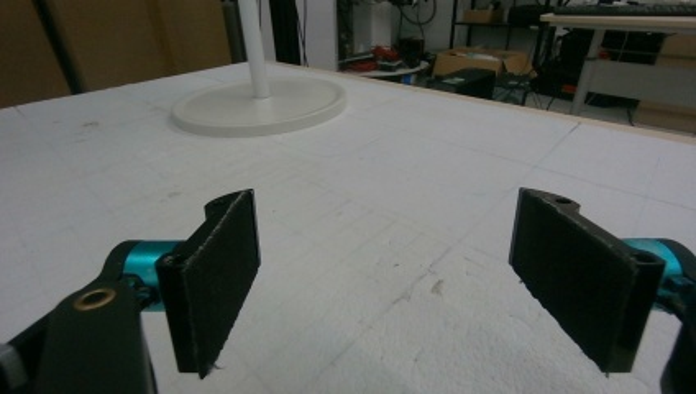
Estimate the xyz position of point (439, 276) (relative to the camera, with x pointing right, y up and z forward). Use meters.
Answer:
(0.047, -0.041, 0.183)

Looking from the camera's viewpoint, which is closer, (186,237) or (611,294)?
(611,294)

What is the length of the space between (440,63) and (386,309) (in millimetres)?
2572

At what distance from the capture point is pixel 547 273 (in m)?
0.089

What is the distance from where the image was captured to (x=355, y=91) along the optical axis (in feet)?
1.612

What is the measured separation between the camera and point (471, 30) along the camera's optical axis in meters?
2.911

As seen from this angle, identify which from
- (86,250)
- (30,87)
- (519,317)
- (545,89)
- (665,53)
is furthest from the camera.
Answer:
(545,89)

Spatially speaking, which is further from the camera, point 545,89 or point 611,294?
point 545,89

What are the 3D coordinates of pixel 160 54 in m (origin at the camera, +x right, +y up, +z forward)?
(-0.736, 0.555, 1.392)

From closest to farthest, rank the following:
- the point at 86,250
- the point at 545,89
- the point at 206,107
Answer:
the point at 86,250
the point at 206,107
the point at 545,89

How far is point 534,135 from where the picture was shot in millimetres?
337

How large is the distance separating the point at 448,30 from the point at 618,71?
164.9cm

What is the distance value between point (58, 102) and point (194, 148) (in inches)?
12.14

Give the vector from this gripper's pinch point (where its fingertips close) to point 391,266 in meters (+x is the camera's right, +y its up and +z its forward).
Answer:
(0.015, -0.031, 0.078)

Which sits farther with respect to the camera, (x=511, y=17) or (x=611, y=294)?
(x=511, y=17)

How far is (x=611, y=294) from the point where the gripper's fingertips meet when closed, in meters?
0.062

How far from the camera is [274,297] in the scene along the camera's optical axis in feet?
0.572

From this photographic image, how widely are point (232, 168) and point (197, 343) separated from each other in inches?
9.67

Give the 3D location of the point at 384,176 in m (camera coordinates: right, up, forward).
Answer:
(0.029, 0.015, 0.277)

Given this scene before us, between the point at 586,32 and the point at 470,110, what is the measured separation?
251.6 cm

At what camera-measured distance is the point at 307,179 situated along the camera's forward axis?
0.909 feet

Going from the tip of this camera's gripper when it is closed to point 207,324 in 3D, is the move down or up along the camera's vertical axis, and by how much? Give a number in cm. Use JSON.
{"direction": "down", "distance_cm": 1.9}

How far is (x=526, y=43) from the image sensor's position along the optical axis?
2734 millimetres

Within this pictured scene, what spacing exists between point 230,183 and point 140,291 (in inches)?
8.37

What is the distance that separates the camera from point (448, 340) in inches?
5.93

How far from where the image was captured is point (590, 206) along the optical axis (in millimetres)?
235

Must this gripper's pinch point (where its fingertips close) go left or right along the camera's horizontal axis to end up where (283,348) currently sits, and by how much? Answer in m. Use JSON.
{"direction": "left", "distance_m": 0.036}
